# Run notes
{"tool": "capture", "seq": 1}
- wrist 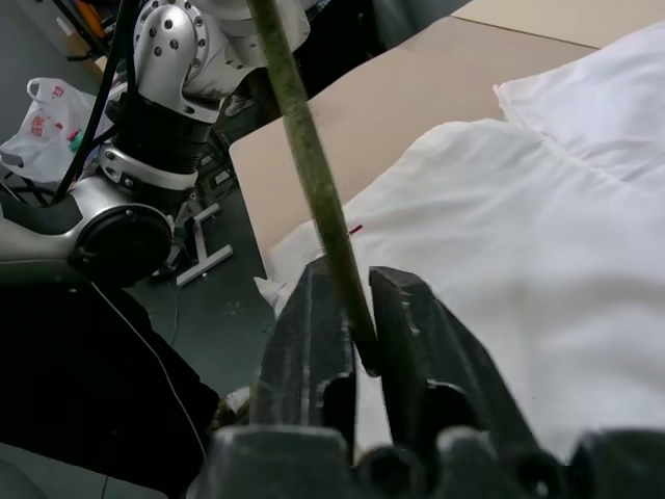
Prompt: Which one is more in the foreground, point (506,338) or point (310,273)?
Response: point (310,273)

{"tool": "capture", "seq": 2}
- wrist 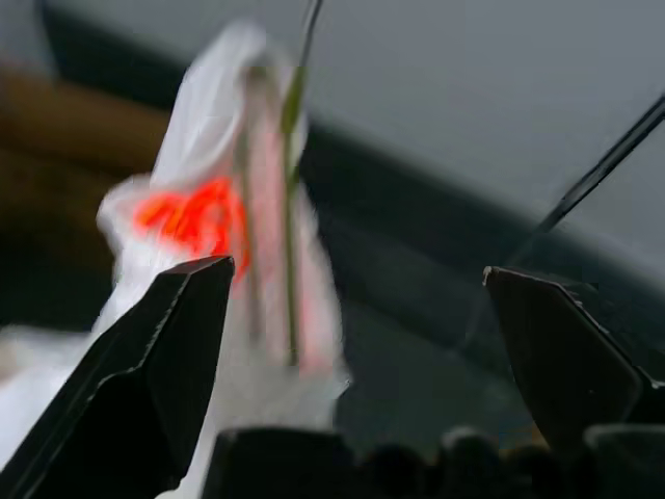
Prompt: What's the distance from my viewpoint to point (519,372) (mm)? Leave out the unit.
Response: 87

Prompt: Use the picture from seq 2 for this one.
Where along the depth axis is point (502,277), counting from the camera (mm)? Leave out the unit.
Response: 97

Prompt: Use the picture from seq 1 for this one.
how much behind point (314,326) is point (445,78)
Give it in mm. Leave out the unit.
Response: 413

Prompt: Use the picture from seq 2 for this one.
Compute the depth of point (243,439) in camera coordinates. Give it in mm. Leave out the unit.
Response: 49

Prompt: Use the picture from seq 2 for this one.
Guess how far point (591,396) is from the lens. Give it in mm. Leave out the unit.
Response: 68

